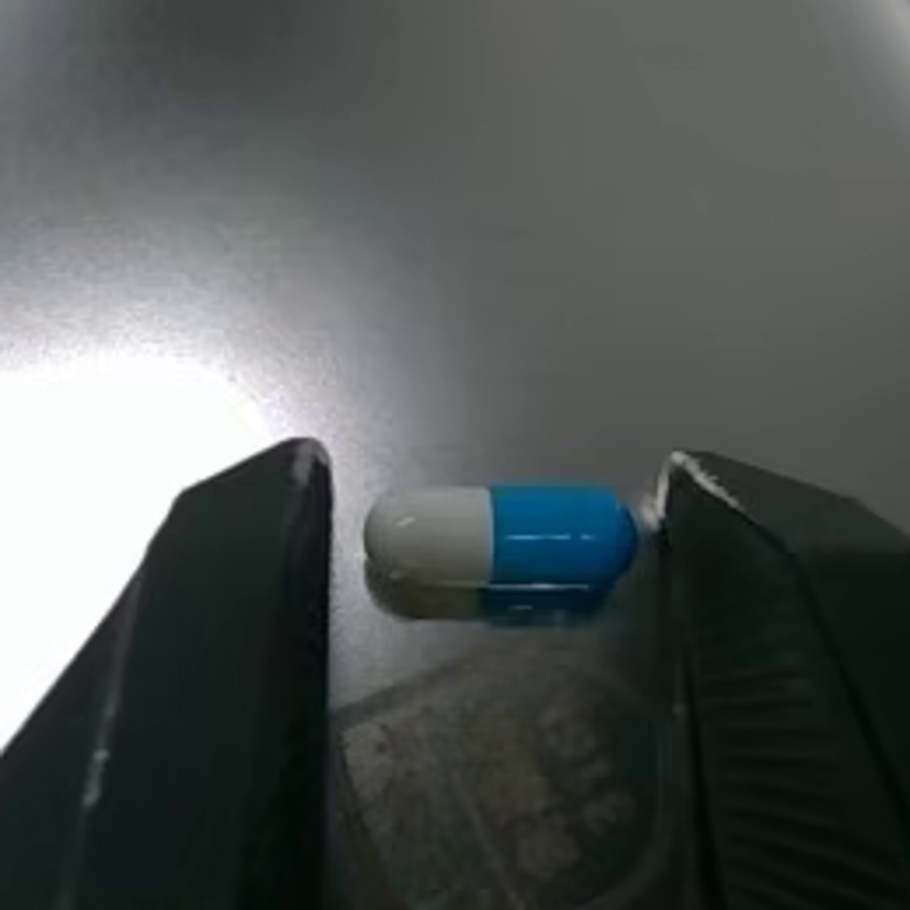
What length does the blue-white capsule at x=512, y=533 have?
A: 20 millimetres
B: 41 millimetres
A: 20 millimetres
Where along the depth axis is the blue-white capsule at x=512, y=533, counting from the camera?
A: 24 millimetres
B: 100 millimetres
C: 49 millimetres
D: 203 millimetres
B: 100 millimetres
